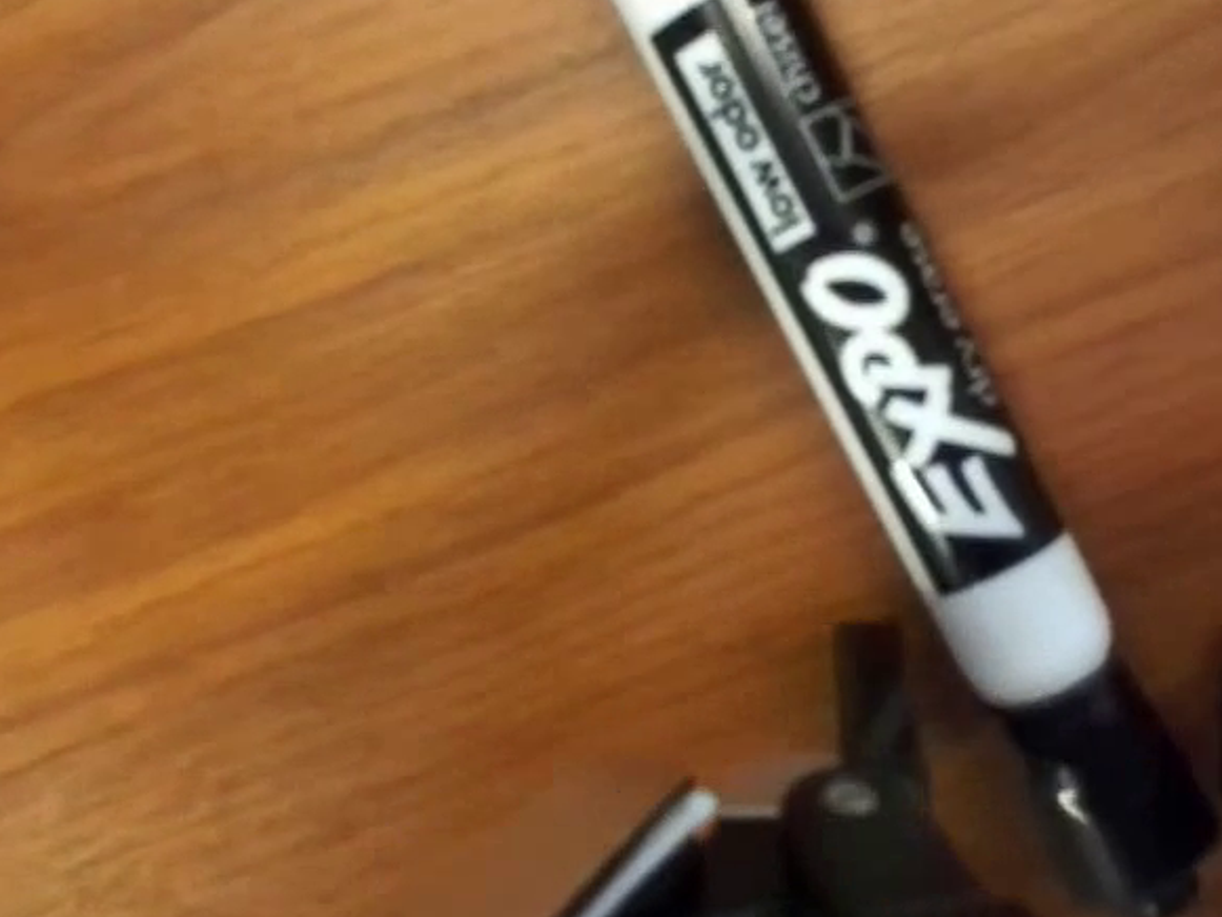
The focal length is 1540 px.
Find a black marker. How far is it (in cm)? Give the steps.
Pixel: (905, 394)
Endpoints: (826, 420), (975, 345)
Span in pixels = sqrt((975 - 826)^2 + (420 - 345)^2) = 167 px
Actual span: about 1.7 cm
Distance = focal length * actual span / span in pixels = 1540 * 1.7 / 167 = 15.7 cm
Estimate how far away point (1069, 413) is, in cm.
16.9
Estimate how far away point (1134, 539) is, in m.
0.171
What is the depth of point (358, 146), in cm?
17.3
